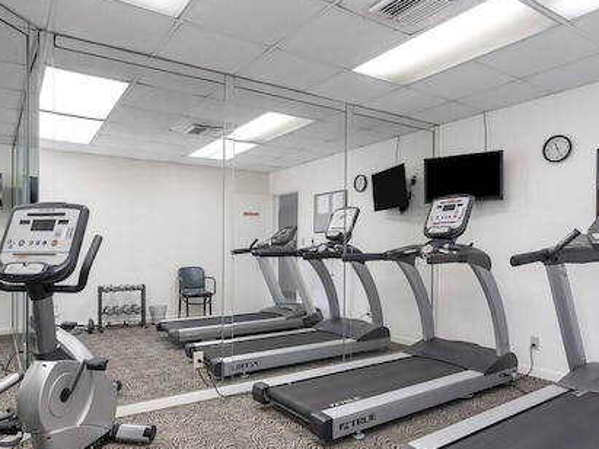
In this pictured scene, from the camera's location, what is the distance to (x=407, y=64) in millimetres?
3663

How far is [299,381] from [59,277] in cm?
204

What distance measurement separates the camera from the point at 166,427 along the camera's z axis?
9.84ft

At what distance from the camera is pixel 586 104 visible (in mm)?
3868

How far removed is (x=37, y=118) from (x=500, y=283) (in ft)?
14.6

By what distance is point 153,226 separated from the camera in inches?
233

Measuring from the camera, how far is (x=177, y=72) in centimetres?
378

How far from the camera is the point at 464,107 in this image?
4.55m

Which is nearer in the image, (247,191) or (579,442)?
(579,442)

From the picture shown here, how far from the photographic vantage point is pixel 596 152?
3.79 m

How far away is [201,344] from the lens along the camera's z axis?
460 cm

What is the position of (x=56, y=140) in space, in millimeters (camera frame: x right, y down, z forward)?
(-2808, -964, 5144)

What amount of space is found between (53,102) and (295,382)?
3.34 metres

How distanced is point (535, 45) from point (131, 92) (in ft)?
11.1

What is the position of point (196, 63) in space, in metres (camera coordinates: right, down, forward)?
(-0.85, -1.33, 3.66)

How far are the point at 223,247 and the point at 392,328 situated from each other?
2.32 metres

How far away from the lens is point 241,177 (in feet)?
15.4

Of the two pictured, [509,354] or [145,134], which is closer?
[509,354]

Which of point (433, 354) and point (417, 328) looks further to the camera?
point (417, 328)

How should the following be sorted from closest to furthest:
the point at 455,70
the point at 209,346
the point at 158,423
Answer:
the point at 158,423 → the point at 455,70 → the point at 209,346

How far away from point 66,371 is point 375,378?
2274mm

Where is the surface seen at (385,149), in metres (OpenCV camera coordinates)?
(1.02, -0.88, 5.17)

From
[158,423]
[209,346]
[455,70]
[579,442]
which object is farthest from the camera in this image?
[209,346]
